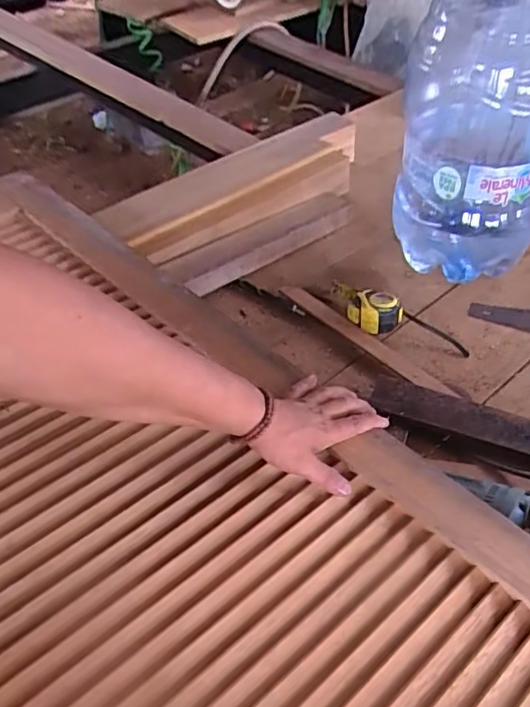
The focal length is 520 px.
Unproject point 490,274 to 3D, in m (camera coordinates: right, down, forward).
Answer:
(0.405, -0.121, 0.939)

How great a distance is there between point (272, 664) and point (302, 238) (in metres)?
0.770

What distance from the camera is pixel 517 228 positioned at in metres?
0.887

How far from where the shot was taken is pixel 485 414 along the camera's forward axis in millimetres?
692

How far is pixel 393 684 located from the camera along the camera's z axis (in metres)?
0.357

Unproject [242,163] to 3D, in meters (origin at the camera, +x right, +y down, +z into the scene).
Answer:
(-0.018, -0.308, 1.127)

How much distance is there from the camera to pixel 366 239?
1.087 meters

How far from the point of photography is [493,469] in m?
0.634

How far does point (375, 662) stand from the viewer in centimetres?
37.2

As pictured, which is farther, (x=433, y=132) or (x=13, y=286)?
(x=433, y=132)

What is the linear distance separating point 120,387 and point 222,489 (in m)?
0.186

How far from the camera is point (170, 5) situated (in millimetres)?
1996

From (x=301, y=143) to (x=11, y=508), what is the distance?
33.81 inches

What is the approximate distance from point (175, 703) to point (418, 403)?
18.92 inches

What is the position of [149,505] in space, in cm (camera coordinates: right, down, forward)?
(-11.3, 16.2, 53.5)

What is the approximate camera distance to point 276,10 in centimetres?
202.3

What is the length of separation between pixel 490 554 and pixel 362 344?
0.450 m

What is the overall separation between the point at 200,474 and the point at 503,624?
33.5cm

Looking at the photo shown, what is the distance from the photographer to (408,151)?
96.7 centimetres
